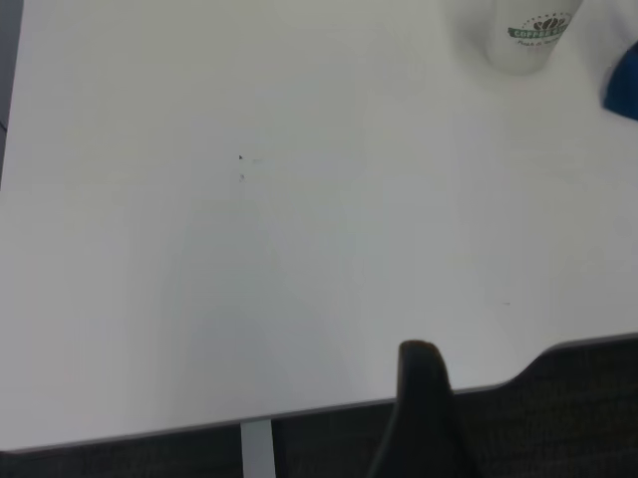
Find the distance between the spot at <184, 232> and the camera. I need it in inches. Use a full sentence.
In this image, the depth of the spot at <184, 232> is roughly 21 in.
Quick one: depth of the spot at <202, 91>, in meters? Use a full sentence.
In this image, the depth of the spot at <202, 91> is roughly 0.61 m.
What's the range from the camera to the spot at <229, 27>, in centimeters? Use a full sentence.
In this image, the depth of the spot at <229, 27> is roughly 65 cm.
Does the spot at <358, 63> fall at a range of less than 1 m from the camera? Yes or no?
yes
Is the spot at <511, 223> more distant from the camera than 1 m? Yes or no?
no
